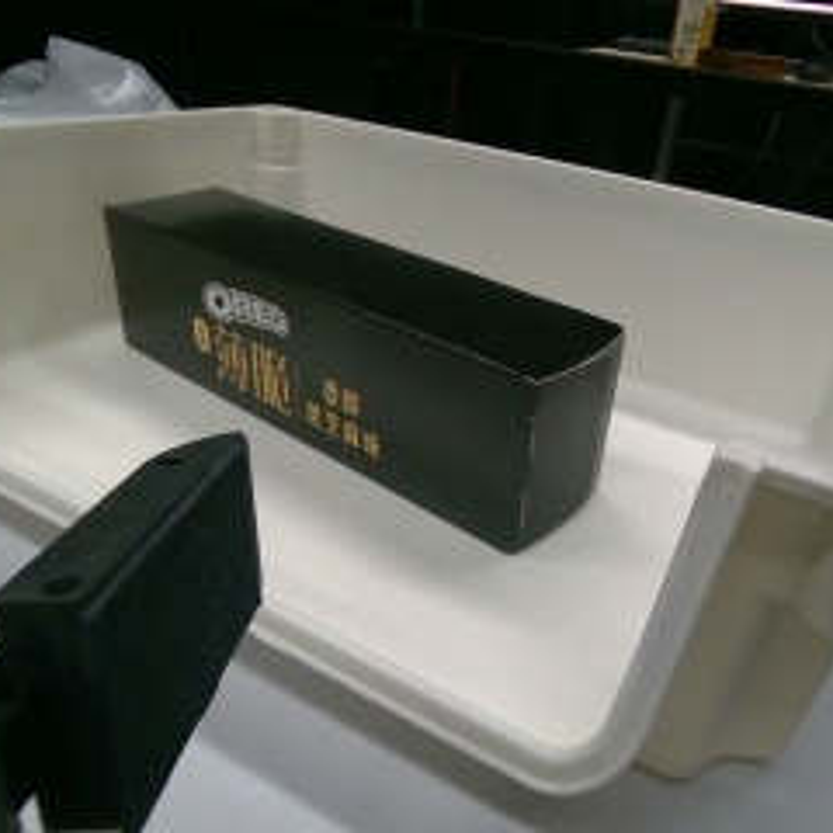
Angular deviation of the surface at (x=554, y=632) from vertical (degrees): 89
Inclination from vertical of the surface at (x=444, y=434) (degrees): 2
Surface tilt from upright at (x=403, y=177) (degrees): 8
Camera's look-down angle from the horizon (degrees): 31
